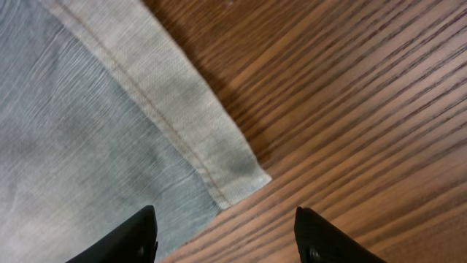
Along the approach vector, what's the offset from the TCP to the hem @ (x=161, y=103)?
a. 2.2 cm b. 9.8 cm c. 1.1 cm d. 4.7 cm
d.
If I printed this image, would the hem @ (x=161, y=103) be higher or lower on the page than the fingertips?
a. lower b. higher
b.
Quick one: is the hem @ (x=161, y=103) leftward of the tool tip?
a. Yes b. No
a.
